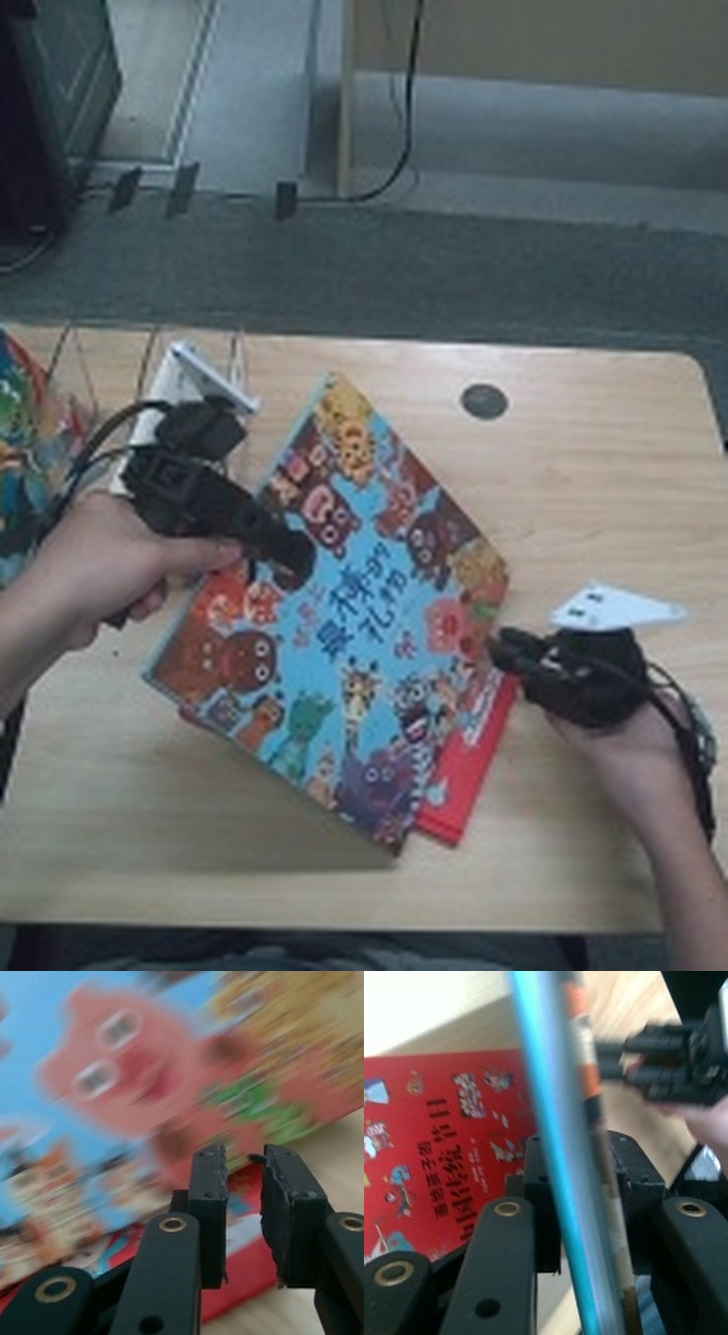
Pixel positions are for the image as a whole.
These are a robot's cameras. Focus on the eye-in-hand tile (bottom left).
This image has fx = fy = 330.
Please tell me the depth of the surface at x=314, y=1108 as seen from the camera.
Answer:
About 0.14 m from the camera.
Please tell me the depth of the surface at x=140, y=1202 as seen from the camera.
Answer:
About 0.14 m from the camera.
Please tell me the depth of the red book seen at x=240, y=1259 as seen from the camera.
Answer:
About 0.12 m from the camera.
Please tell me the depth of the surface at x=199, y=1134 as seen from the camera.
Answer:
About 0.14 m from the camera.
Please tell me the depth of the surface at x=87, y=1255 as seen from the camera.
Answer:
About 0.14 m from the camera.
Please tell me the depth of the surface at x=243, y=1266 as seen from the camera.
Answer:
About 0.12 m from the camera.
